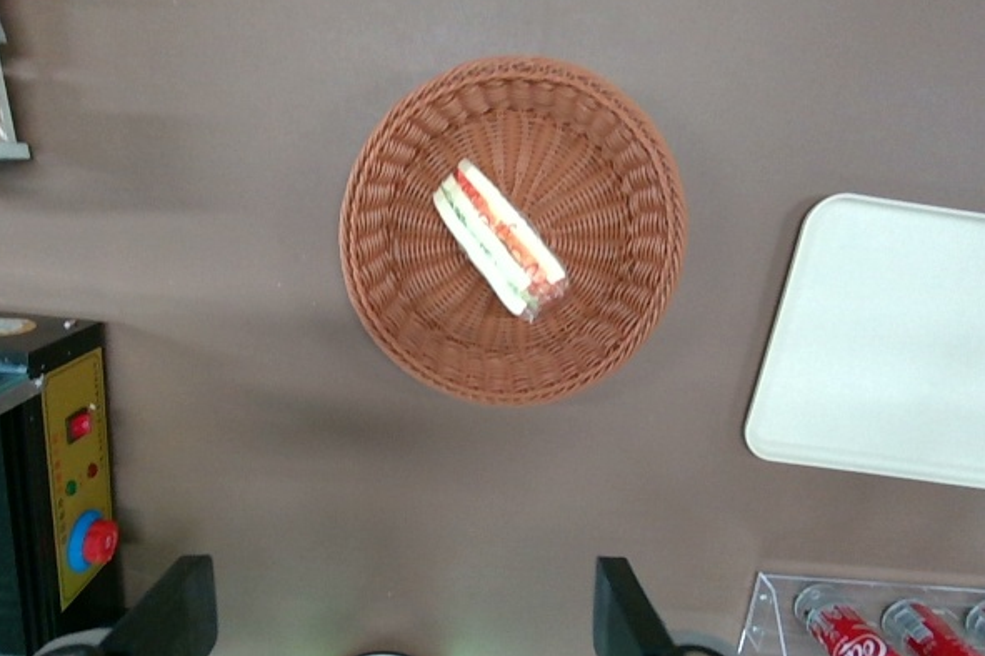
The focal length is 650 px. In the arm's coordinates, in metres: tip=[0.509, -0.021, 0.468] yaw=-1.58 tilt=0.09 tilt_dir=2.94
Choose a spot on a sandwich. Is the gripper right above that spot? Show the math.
Sandwich: at (499, 238)
Going straight down, the gripper lands at: (450, 294)
Error right in the image ≈ 0.041 m
Error up in the image ≈ 0.056 m
Image right, in the arm's axes = (cos(yaw), sin(yaw)) = (cos(-1.58), sin(-1.58)) = (-0.009, -1.000)
Image up, in the arm's axes = (-sin(yaw), cos(yaw)) = (1.000, -0.009)
Move = error right * image right + error up * image up = 0.041 * (-0.009, -1.000) + 0.056 * (1.000, -0.009) = (0.056, -0.042) m
Target = tip + move = (0.509, -0.021) + (0.056, -0.042) = (0.565, -0.063) m
Length of the move = sqrt(0.056^2 + (-0.042)^2) = 0.070 m
Lined up (within 0.02 m)? 0.070 >= 0.02, so no
